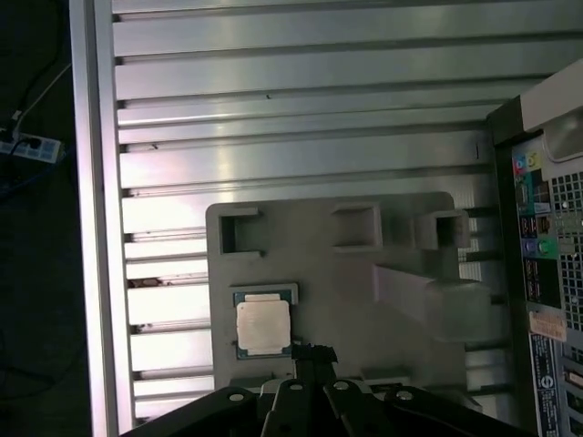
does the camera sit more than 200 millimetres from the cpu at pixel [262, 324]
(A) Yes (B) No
(A)
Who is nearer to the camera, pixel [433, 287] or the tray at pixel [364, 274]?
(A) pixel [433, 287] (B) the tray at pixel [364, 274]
(A)
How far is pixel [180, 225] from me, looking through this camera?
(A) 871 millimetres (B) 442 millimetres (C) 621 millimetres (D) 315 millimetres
(D)
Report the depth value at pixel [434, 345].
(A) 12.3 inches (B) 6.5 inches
(A)
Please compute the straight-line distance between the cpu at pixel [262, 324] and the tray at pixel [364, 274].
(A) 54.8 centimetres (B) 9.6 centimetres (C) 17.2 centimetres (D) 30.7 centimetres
(B)
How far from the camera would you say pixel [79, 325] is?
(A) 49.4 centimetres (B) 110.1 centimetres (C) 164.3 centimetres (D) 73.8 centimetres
(B)
